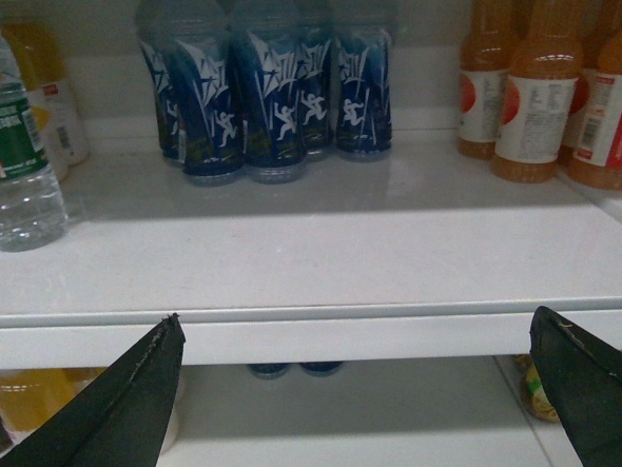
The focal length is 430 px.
100 millimeters — is point (31,224) closer than that to the camera? Yes or no? -> no
Locate a white shelf with one point. -> (317,260)
